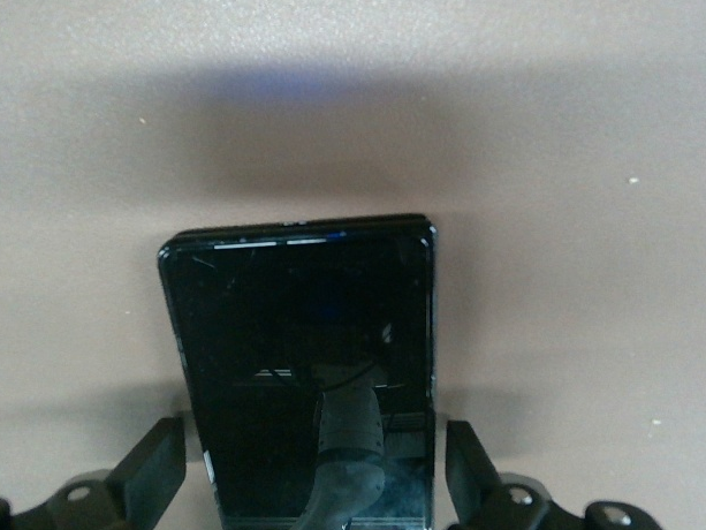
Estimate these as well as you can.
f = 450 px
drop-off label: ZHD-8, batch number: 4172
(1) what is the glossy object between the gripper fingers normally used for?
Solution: it's normally used for making calls, sending messages and running apps.
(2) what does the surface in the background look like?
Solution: it's a plain, light greyish-beige surface with a few tiny specks on it.
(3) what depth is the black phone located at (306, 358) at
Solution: The camera is 125 millimeters from the black phone located at (306, 358).
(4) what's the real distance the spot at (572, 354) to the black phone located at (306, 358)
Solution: Estimated: 82 millimeters.
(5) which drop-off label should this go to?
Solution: it should go to ZHD-8.
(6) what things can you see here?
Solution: a black phone and two dark gripper fingers
